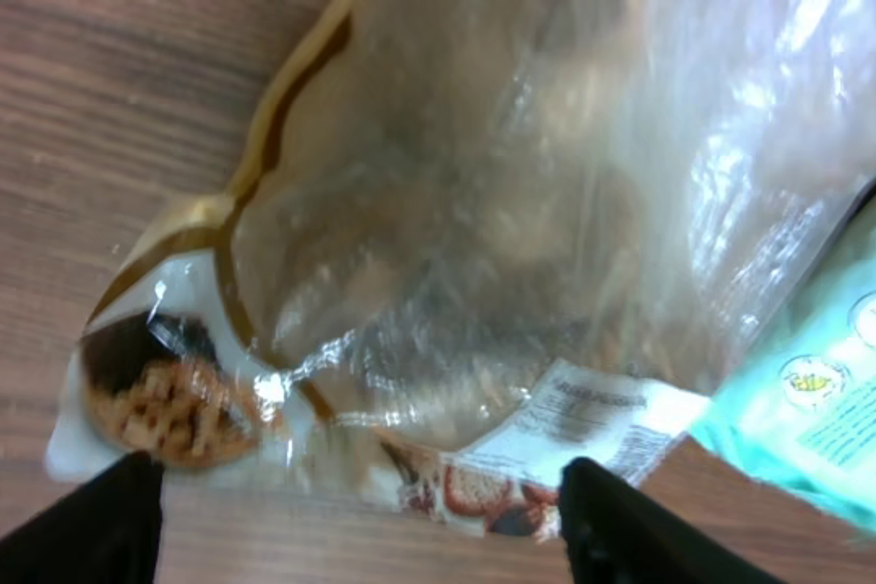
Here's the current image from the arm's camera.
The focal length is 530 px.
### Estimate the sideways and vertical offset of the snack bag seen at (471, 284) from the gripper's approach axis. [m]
Shift 0.02m right and 0.02m up.

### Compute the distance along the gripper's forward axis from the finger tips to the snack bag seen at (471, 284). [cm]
The snack bag seen at (471, 284) is 4cm ahead.

